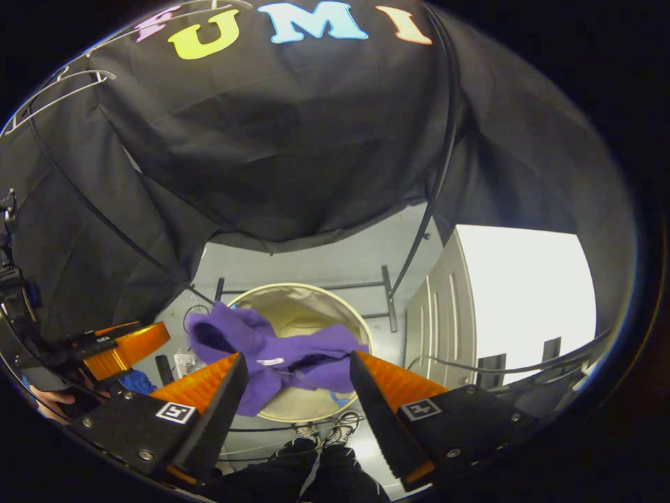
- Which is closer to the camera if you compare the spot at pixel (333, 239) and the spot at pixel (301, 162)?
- The spot at pixel (301, 162).
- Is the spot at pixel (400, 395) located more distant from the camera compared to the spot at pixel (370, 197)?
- No.
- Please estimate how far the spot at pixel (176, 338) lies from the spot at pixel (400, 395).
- 136.6 cm.
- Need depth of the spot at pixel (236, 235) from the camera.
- 111.2 cm.
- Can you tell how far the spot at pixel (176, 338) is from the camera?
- 96.0 cm.
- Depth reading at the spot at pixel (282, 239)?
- 110.7 cm.
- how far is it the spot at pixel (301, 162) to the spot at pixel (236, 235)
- 58.3 cm.
